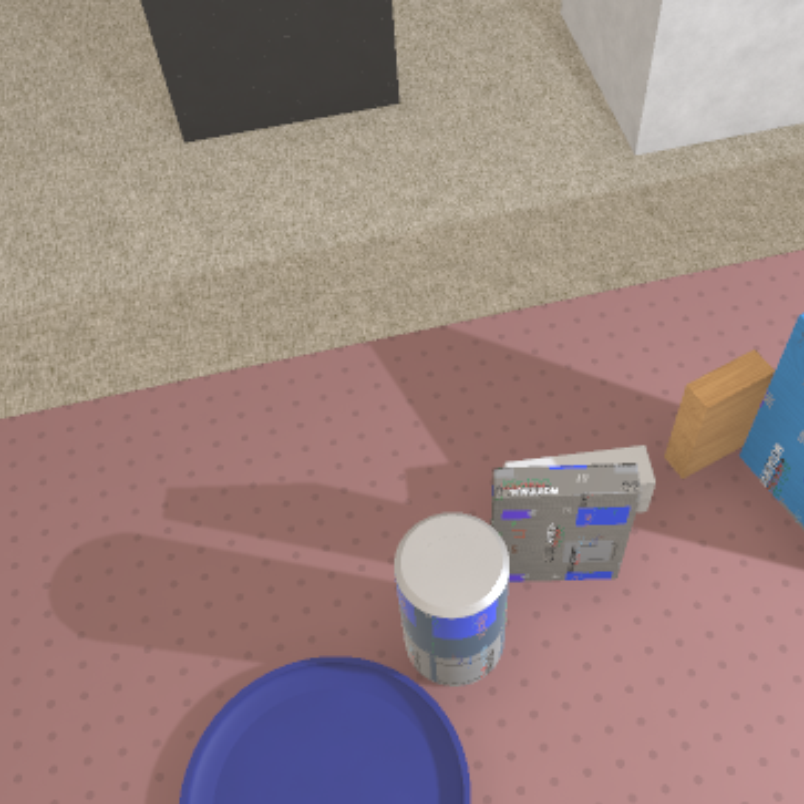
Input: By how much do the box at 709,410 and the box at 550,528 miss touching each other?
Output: 0.08 metres
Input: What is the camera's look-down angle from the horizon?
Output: 55°
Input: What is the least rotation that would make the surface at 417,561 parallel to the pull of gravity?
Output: 90°
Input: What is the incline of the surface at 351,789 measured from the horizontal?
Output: 0°
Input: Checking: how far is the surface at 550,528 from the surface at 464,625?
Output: 0.10 metres
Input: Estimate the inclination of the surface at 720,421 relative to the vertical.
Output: 0°
